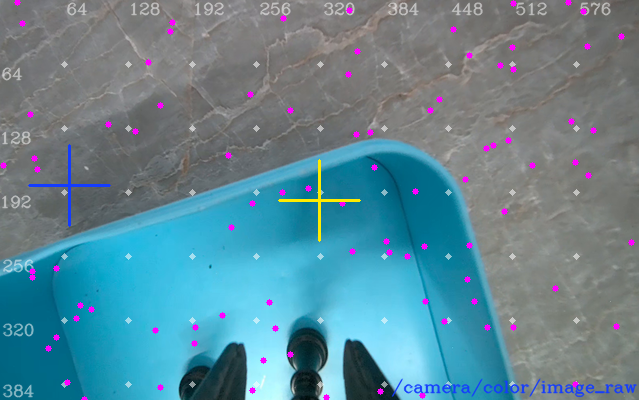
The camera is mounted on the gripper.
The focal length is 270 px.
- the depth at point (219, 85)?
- 5.1 in.
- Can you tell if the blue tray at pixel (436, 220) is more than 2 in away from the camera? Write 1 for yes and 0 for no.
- 1
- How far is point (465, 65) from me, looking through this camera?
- 5.2 in.
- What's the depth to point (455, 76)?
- 5.2 in.
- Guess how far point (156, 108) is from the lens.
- 5.0 in.
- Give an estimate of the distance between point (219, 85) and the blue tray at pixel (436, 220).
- 4.4 in.
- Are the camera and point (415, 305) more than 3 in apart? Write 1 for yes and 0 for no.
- 1
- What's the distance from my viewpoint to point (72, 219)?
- 5.0 in.
